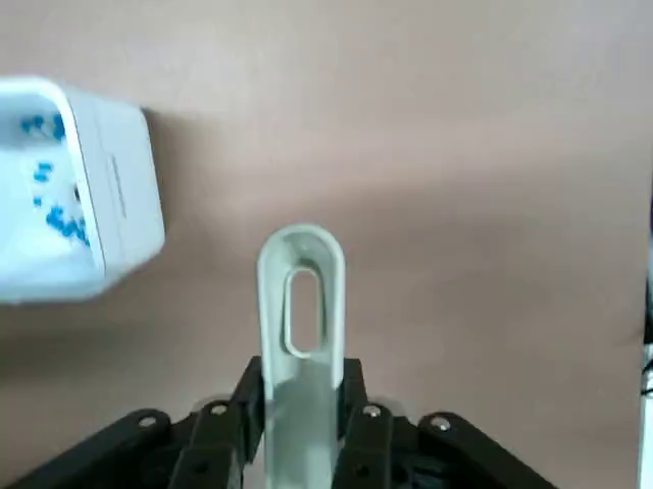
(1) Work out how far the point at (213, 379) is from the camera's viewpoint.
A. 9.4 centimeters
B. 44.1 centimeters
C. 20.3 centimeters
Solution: B. 44.1 centimeters
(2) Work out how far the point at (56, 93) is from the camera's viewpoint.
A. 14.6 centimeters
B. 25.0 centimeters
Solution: B. 25.0 centimeters
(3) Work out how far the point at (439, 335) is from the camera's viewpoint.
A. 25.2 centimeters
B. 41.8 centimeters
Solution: B. 41.8 centimeters
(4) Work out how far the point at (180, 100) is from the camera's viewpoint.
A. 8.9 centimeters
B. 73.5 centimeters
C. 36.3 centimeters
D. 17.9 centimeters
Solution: C. 36.3 centimeters
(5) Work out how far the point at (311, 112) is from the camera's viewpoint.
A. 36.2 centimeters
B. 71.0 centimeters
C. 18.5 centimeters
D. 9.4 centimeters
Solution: A. 36.2 centimeters
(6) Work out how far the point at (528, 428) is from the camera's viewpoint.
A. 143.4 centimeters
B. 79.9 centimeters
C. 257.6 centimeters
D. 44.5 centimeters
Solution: D. 44.5 centimeters
